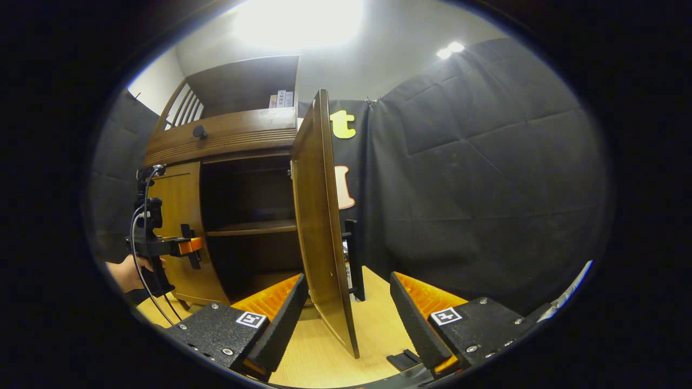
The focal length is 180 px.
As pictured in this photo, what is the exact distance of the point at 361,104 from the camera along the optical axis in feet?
4.137

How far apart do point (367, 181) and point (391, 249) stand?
1.833 ft

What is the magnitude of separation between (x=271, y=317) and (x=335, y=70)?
182.5cm

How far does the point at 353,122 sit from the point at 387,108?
313mm

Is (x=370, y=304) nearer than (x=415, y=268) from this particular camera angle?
Yes

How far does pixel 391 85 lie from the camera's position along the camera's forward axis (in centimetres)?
114.6

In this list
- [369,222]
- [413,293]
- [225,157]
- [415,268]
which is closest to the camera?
[413,293]

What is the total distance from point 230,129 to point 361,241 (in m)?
1.120

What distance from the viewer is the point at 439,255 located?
669 millimetres

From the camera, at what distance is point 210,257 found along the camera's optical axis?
0.347m

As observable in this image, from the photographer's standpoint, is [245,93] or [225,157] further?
[245,93]

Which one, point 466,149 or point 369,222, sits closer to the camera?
point 466,149

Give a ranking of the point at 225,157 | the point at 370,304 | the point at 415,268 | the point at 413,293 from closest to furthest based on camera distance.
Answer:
the point at 413,293 < the point at 225,157 < the point at 370,304 < the point at 415,268

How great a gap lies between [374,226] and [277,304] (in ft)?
3.509

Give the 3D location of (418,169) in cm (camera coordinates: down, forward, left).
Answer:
(-16.7, 80.4, -35.9)

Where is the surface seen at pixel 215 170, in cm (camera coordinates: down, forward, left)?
(-10.8, 45.3, 44.0)

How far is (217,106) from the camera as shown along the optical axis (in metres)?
0.582

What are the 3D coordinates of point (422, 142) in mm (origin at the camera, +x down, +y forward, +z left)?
(-319, 773, -380)

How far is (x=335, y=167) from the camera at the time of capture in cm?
119.8

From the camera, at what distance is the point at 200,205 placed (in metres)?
0.345

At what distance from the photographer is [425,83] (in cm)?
70.3

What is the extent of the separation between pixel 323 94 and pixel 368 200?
1.042m

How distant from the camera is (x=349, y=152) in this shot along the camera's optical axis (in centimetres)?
122.0
